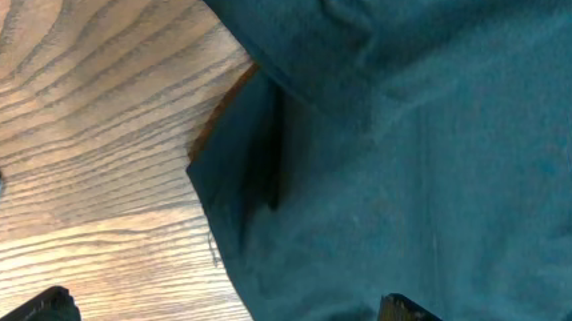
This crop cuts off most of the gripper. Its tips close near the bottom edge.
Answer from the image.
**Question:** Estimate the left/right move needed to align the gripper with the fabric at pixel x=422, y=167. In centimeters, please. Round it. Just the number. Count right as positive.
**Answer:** 9

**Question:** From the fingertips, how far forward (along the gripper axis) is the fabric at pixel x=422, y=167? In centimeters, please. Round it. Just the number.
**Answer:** 11

